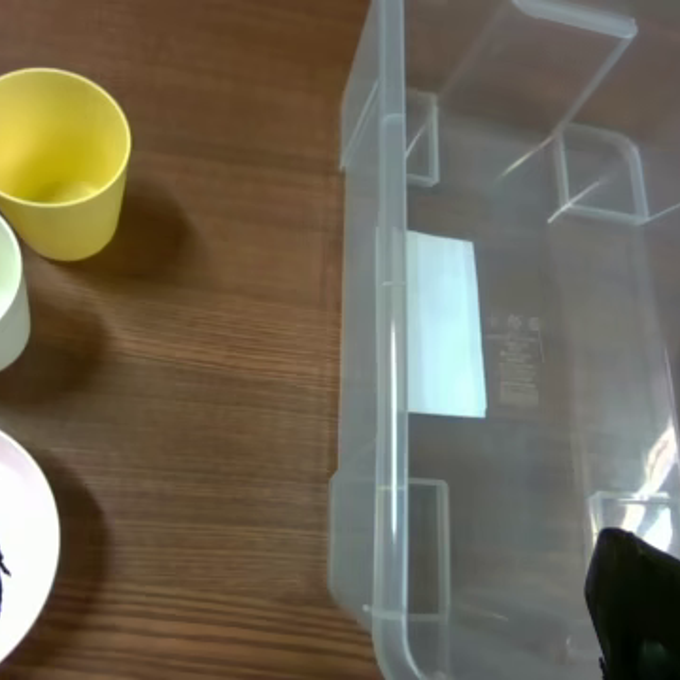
In end-effector terms, how much left/right and up/down until the tool tip points at the yellow plastic cup?
(A) left by 0.14 m, up by 0.02 m (B) right by 0.14 m, down by 0.02 m (C) right by 0.14 m, up by 0.02 m (D) left by 0.14 m, down by 0.02 m

A

